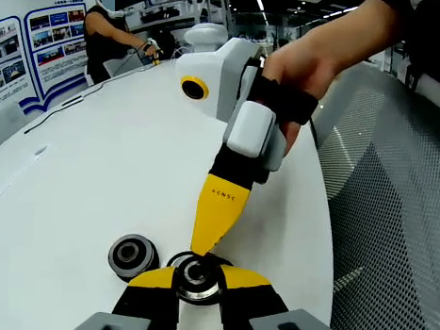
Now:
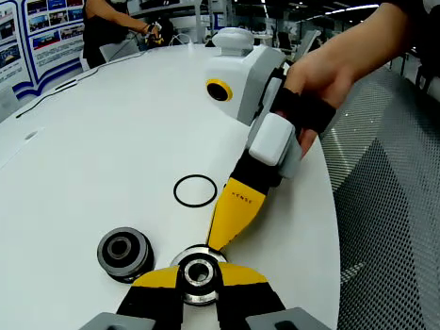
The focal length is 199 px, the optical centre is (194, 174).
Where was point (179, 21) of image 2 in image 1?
[180, 33]
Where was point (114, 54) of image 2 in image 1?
[118, 69]
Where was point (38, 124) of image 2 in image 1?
[46, 140]
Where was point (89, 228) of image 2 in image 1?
[100, 236]
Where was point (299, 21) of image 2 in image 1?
[298, 26]
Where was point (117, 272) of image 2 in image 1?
[126, 273]
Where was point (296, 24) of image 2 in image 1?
[295, 29]
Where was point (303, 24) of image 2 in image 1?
[302, 29]
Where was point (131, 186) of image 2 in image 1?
[138, 197]
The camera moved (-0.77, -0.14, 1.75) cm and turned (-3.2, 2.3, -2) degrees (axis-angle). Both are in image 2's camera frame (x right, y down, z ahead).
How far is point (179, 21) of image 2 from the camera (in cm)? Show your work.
Match in image 1: (180, 33)
Lens distortion: too large to triangulate
Estimated depth ≈ 265.4 cm
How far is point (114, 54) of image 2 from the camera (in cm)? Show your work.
Match in image 1: (118, 69)
Lens distortion: too large to triangulate
Estimated depth ≈ 125.7 cm
